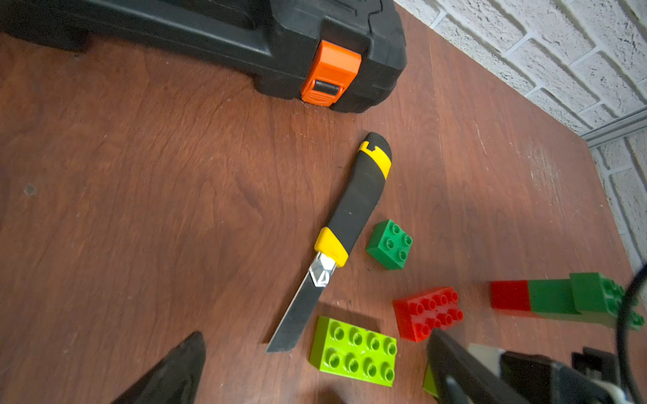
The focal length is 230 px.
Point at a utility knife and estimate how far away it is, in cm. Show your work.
Location: (353, 206)
Opposite edges: (286, 351), (385, 139)
Span in the image = √((385 − 286)² + (351 − 139)²) = 234 px
Real span ≈ 20.5 cm
Distance = focal length × real span ÷ span in the image = 230 × 20.5 ÷ 234 = 20.1 cm
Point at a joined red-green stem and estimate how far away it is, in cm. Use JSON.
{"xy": [546, 298], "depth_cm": 23.1}
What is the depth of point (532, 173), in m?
0.411
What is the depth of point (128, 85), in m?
0.165
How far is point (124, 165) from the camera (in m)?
0.152
